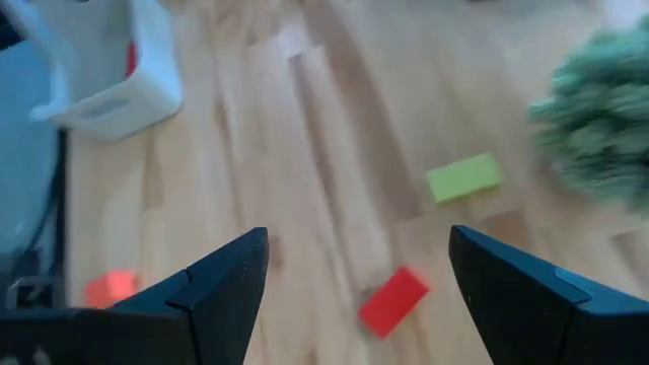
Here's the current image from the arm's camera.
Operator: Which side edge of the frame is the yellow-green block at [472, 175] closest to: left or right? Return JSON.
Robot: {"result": "right"}
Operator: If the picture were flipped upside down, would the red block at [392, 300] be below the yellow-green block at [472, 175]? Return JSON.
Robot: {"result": "no"}
